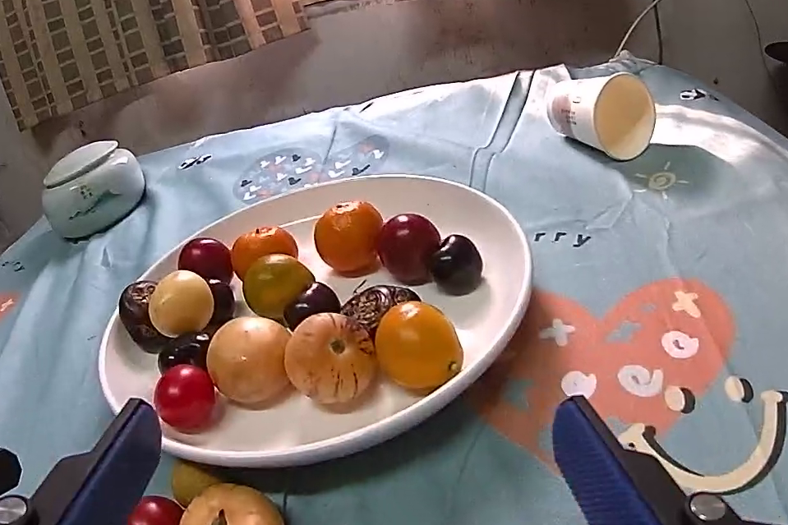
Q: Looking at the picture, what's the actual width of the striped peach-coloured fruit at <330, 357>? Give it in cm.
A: 4.3 cm
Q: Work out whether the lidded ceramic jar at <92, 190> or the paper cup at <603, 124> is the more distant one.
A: the lidded ceramic jar
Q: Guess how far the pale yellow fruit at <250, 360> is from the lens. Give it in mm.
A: 233 mm
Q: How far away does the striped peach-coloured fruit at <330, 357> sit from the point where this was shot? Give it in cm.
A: 21.8 cm
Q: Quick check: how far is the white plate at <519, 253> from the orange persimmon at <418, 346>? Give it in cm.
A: 8.7 cm
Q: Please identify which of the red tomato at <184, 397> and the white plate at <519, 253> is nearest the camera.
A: the red tomato
